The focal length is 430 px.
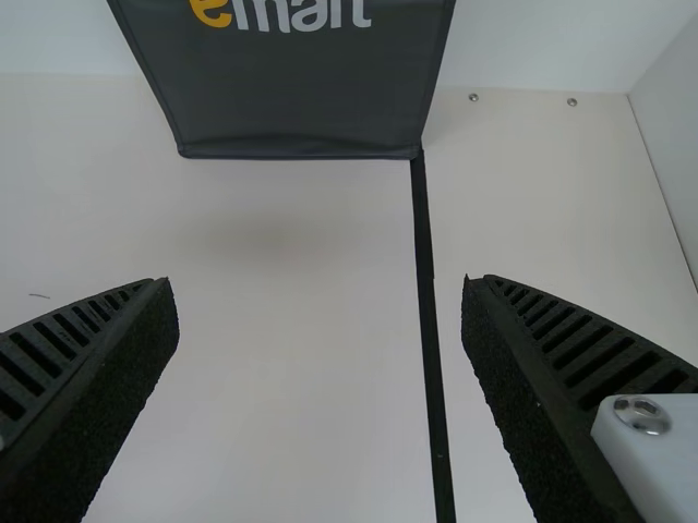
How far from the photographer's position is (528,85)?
59.8 cm

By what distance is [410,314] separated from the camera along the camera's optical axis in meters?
0.454

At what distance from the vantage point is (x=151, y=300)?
0.101 m

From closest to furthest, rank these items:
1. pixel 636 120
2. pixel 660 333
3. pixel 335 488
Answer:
pixel 335 488, pixel 660 333, pixel 636 120

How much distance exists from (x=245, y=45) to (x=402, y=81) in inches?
6.06

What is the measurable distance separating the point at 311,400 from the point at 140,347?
33.8cm

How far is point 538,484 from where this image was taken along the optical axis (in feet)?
0.240

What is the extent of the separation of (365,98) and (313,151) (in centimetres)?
10.5

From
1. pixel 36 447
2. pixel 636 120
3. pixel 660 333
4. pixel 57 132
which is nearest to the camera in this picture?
pixel 36 447

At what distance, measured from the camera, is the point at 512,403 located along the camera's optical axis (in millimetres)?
84

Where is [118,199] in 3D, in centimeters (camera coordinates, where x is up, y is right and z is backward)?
(7.1, -27.0, -49.6)

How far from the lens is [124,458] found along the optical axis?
38.3 cm

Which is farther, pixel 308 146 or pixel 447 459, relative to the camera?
pixel 308 146

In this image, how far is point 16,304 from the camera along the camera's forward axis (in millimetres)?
439

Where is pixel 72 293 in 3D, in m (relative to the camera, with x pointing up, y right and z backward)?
(-0.034, -0.292, -0.447)

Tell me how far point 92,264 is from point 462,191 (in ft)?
1.417

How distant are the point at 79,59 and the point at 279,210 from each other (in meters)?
0.347

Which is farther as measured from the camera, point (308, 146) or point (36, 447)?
point (308, 146)

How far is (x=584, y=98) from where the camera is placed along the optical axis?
60.2cm

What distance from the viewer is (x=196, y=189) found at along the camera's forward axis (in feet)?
1.665

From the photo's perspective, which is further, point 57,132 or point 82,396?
point 57,132

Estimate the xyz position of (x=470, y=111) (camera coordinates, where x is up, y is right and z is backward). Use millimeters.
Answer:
(203, 164, -579)

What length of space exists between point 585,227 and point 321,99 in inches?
13.54
